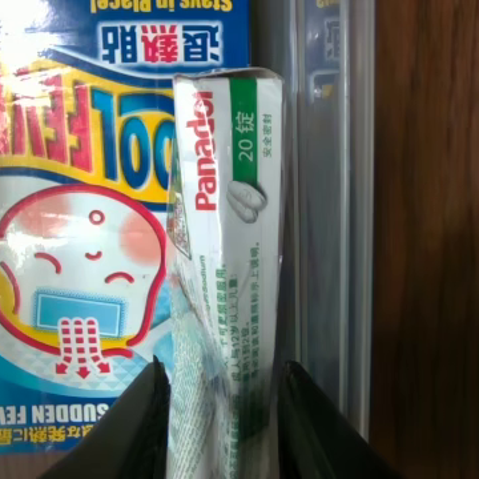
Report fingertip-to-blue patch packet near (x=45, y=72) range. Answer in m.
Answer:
approx. 0.105 m
